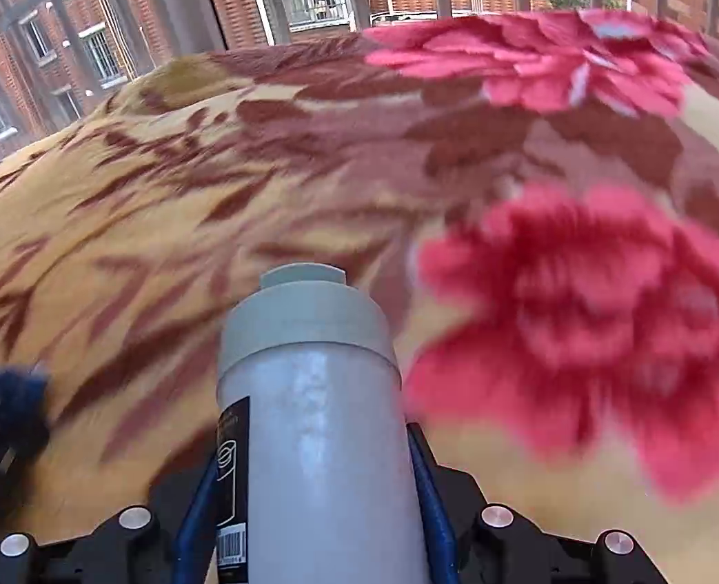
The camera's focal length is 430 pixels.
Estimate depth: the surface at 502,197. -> 21.8 cm.
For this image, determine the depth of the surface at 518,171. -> 23.3 cm.
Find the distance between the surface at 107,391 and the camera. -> 16.9 cm.
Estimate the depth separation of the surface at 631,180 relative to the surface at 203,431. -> 6.6 cm.
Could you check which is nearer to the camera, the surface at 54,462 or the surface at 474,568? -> The surface at 474,568.
